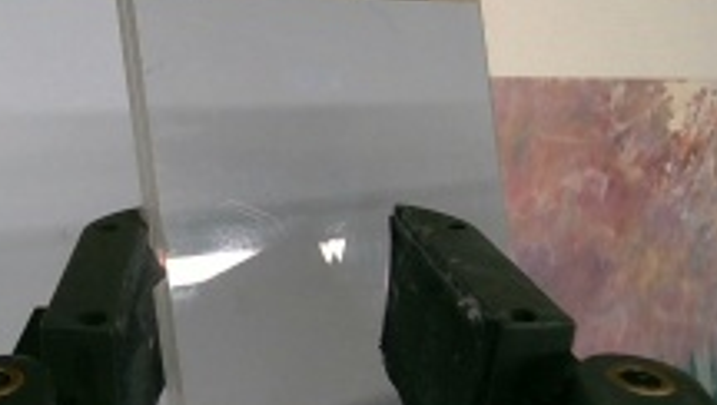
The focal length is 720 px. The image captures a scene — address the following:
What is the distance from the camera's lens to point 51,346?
0.072 m

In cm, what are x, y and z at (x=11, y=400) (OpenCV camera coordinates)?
(-3.3, 1.9, 6.4)

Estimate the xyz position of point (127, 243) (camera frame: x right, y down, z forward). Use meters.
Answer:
(-0.031, 0.005, 0.094)

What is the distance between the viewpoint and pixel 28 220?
0.719 ft

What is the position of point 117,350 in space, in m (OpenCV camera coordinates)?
(-0.026, 0.016, 0.074)

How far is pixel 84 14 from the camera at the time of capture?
10.75 inches

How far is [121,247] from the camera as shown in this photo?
92 millimetres

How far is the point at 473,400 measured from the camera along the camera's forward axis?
0.271ft

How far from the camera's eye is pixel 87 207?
0.766 feet

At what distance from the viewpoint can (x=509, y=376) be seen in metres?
0.081

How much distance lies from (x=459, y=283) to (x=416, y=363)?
16mm

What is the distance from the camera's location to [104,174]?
0.243 metres

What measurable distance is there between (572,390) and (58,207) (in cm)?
19.2

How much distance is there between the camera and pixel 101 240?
0.308 feet
